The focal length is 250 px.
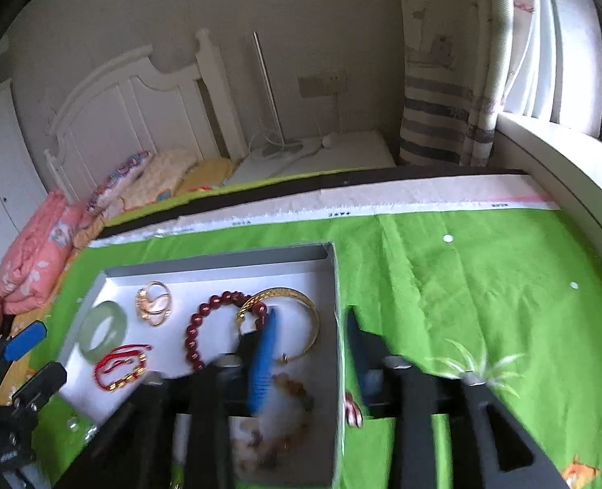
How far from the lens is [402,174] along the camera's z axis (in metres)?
0.313

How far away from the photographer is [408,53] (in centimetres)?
47.6

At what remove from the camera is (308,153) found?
78.7 cm

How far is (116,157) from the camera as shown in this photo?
1.010 m

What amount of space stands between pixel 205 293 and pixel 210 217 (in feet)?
0.464

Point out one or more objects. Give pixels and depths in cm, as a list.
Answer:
- green cloth (473, 277): 17.4 cm

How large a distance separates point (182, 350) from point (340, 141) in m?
0.810

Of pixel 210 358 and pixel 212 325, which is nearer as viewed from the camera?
pixel 210 358

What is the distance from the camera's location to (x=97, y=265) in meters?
0.322

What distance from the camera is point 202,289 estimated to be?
0.226 m

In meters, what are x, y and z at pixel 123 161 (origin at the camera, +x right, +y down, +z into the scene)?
(-0.932, -0.442, 1.027)

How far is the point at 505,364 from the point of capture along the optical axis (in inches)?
4.45

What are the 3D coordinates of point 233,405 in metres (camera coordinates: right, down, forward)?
(-0.023, 0.052, 0.067)

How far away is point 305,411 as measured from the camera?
127 mm

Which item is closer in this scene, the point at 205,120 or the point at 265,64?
the point at 265,64

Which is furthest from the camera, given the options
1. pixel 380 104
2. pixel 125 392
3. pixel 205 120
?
pixel 205 120

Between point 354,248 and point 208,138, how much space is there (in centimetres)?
94.8

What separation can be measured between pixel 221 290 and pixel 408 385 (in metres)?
0.188
